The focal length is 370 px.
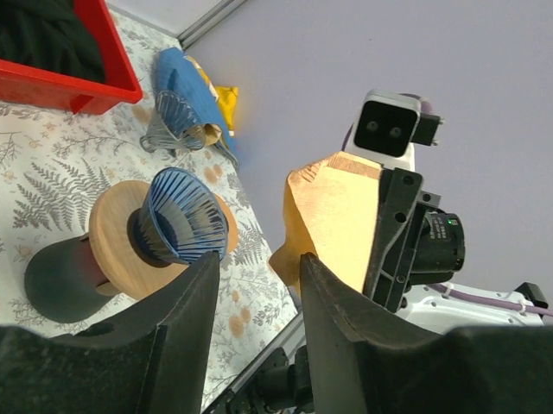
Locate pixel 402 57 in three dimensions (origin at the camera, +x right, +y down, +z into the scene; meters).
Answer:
(0.258, -0.309, 0.773)

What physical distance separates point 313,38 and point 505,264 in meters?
0.622

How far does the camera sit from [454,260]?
331mm

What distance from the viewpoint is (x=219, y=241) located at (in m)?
0.358

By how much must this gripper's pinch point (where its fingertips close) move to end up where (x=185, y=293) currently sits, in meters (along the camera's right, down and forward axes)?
(-0.017, 0.002, -0.053)

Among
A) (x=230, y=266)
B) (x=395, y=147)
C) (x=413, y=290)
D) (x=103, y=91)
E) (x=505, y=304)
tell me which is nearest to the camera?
(x=395, y=147)

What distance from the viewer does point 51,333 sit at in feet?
1.213

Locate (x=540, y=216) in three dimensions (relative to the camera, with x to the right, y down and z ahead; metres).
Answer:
(0.494, 0.017, 0.705)

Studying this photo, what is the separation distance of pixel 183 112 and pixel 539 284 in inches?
29.06

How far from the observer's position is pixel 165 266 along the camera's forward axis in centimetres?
34.2

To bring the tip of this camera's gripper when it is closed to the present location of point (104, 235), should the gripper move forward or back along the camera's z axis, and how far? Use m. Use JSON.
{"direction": "forward", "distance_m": 0.153}

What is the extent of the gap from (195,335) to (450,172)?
760mm

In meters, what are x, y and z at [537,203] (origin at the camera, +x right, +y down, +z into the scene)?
(0.488, -0.007, 0.705)

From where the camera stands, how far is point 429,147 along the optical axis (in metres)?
0.764

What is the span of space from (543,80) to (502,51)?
3.55 inches

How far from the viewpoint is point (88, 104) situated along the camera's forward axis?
50.7cm

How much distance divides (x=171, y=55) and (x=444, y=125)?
567 mm

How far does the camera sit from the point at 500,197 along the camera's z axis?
0.727 metres

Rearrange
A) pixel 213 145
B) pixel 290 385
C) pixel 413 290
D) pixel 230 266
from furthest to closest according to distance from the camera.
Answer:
1. pixel 213 145
2. pixel 230 266
3. pixel 290 385
4. pixel 413 290

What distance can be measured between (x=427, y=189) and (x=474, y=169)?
0.309 ft

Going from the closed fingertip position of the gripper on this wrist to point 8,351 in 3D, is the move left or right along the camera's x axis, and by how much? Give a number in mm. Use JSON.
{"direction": "left", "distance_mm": 17}

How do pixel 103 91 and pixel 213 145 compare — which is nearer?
pixel 103 91

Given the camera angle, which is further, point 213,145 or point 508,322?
point 213,145

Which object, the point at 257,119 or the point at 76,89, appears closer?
the point at 76,89

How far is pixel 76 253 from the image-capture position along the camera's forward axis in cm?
34.3

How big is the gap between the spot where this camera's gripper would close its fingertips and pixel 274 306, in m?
0.638

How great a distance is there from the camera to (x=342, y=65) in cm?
82.0
